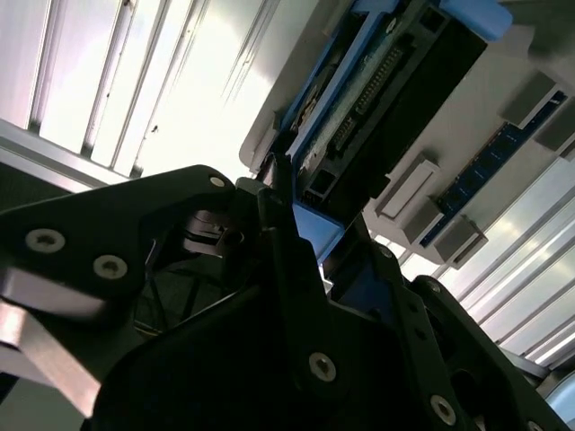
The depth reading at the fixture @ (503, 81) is 23.8 centimeters.
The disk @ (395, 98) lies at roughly 10.3 centimeters from the camera.
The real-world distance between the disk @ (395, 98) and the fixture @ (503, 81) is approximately 18.7 centimeters.
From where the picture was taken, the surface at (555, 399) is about 37.5 centimeters away.
